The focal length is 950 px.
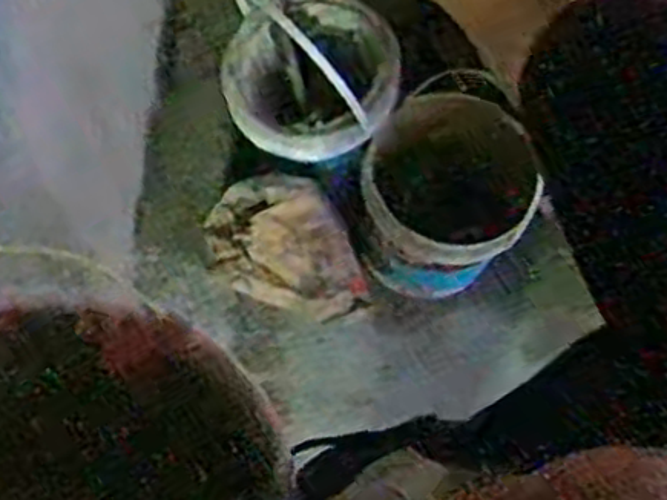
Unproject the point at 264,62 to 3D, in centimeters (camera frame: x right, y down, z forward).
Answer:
(-10.4, -28.2, 142.0)

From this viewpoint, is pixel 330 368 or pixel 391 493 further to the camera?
pixel 330 368

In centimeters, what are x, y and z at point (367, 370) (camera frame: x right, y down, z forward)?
(4.9, 17.7, 139.3)

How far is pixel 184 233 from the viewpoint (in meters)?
1.477

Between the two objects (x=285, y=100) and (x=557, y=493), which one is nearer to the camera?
(x=557, y=493)

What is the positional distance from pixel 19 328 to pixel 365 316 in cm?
82.9

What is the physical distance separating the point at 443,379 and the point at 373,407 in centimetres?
11.9

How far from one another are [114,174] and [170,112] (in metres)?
0.130

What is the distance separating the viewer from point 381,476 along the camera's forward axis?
0.605 metres

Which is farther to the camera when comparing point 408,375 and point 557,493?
point 408,375

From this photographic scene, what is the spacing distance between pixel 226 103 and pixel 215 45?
0.089 m

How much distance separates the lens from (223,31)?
4.646 ft

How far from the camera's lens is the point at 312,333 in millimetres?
1384

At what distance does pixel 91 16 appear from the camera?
4.553 feet

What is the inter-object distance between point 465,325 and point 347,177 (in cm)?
28.2

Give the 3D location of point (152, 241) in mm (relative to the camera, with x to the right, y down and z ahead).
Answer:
(-282, -13, 1467)

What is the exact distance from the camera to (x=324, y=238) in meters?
1.424

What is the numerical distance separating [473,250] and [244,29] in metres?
0.471

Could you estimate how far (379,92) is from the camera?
138.2cm

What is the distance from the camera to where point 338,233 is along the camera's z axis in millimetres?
1437

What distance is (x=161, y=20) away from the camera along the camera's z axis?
1417 millimetres
